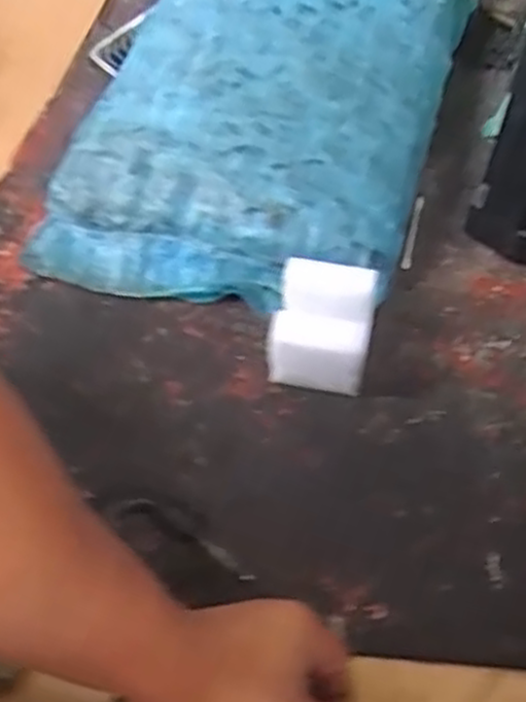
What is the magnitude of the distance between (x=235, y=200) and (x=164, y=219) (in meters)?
0.06

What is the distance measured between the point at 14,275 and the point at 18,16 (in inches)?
15.78

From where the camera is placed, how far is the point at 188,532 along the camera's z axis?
482 mm

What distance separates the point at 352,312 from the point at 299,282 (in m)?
0.05

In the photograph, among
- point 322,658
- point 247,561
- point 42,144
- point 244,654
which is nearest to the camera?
point 244,654

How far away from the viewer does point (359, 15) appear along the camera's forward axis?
0.69 meters

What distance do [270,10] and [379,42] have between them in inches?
3.66

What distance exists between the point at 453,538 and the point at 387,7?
1.477 ft

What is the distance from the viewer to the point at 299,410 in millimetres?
571

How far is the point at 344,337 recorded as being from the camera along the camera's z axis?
524 mm

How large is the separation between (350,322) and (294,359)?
0.04m

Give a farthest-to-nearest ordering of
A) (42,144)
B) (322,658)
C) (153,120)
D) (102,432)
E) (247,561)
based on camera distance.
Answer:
(42,144) > (153,120) > (102,432) > (247,561) > (322,658)

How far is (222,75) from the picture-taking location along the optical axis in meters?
0.66

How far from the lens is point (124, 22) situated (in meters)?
0.79

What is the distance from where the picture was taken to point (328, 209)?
0.60 meters

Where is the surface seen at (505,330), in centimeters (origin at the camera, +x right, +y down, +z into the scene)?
(18.4, -1.4, 60.6)

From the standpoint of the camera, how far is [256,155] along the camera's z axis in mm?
619

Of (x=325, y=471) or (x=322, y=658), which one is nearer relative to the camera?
(x=322, y=658)

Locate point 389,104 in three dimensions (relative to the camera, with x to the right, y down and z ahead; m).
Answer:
(0.101, -0.193, 0.656)

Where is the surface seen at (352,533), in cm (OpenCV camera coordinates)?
(5.9, 12.0, 51.5)

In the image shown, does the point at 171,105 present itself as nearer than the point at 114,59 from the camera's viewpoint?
Yes

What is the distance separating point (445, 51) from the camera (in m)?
0.72
